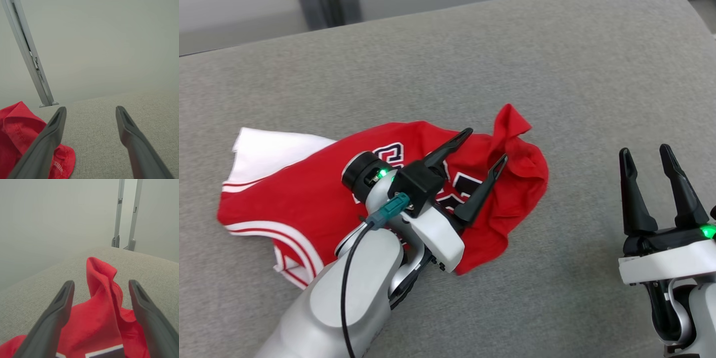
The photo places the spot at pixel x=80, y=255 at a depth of 0.514 m.
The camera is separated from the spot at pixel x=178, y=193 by 0.710 m.
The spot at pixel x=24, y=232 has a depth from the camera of 0.583 m.
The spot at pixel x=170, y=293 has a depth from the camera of 0.307 m.
